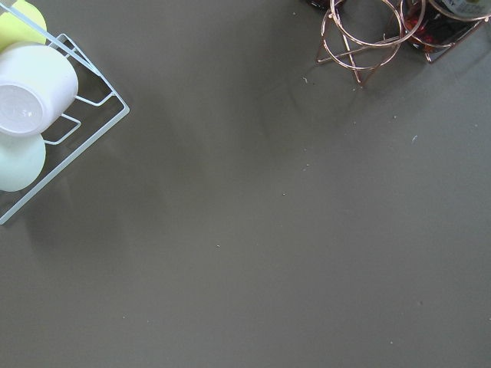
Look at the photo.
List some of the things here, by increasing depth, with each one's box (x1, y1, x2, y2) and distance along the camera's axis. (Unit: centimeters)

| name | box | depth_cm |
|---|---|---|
| white mug | [0, 42, 78, 136] | 30.7 |
| yellow cup | [0, 0, 47, 51] | 33.9 |
| white mug | [0, 133, 46, 192] | 35.0 |
| dark red glass bottle | [403, 0, 479, 53] | 37.4 |
| white wire dish rack | [0, 0, 130, 225] | 45.8 |

